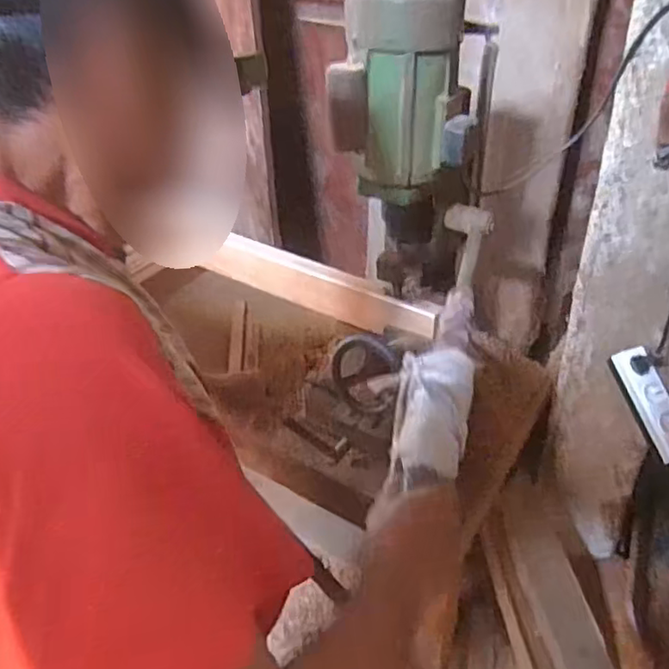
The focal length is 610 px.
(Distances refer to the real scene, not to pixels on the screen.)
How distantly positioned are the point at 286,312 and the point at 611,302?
0.646 metres

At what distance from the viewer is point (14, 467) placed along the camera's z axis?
289 millimetres

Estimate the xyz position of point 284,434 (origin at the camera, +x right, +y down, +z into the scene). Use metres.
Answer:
(-0.080, 0.166, 1.032)

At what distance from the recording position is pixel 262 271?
1035 millimetres

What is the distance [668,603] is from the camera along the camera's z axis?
141.9 cm

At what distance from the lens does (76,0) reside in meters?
0.347

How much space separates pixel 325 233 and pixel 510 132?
0.738 meters

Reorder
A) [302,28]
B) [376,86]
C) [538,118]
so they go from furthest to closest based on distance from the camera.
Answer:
1. [302,28]
2. [538,118]
3. [376,86]

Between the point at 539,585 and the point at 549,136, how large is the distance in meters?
0.844

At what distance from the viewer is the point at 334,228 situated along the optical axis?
1.710 metres

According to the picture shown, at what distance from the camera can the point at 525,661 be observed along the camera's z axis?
3.613 feet

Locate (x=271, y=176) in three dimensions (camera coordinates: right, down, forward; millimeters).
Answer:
(-145, -376, 1455)

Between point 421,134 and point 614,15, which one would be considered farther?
point 614,15

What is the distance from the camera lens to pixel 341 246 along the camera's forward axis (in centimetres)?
172.9

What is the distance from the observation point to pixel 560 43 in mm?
964

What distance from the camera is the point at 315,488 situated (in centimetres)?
104.3

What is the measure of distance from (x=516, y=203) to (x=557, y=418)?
0.439m

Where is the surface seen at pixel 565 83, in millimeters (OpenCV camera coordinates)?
(391, -426, 991)

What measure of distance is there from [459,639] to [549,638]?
199 millimetres

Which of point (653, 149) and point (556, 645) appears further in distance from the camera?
point (556, 645)

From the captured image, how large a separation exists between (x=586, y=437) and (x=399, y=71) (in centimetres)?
84.1

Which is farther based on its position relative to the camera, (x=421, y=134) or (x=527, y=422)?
(x=527, y=422)

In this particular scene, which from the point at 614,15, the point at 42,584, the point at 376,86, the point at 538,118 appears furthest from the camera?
the point at 538,118
